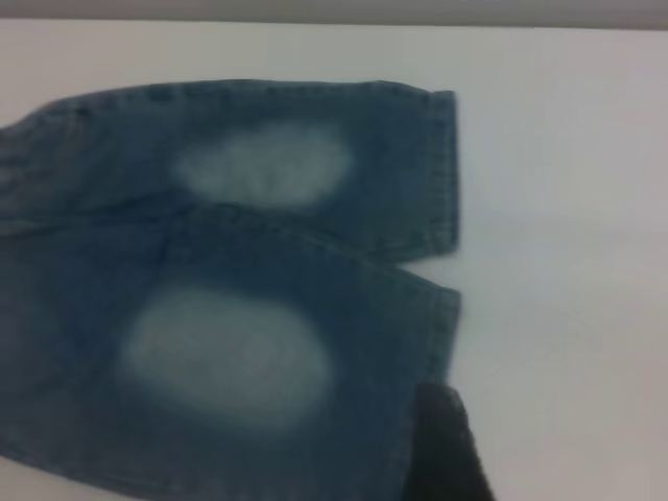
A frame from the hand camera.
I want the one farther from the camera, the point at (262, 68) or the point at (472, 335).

the point at (262, 68)

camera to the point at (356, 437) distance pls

0.445m

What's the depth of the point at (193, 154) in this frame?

0.604m

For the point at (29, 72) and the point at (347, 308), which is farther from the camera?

the point at (29, 72)

